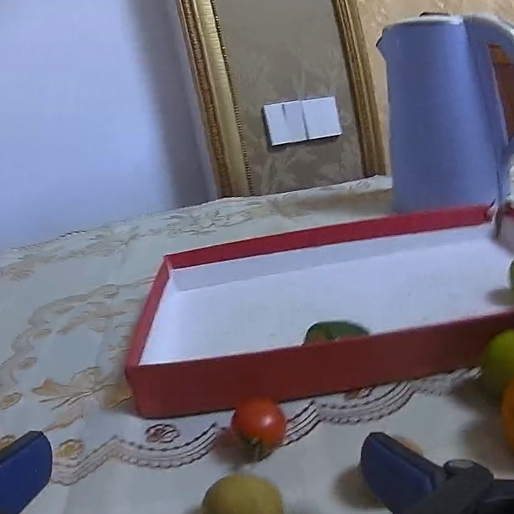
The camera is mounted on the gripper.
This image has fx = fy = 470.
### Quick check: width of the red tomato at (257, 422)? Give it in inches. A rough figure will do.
It measures about 1 inch.

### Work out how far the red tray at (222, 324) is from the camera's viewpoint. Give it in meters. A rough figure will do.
0.34 meters.

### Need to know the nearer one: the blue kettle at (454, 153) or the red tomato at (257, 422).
The red tomato, by the look of it.

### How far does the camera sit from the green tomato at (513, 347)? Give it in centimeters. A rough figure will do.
Roughly 19 centimeters from the viewpoint.

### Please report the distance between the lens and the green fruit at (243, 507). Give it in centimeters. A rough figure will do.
About 16 centimeters from the camera.

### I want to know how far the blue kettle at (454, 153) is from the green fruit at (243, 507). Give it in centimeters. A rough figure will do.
It comes to 45 centimeters.

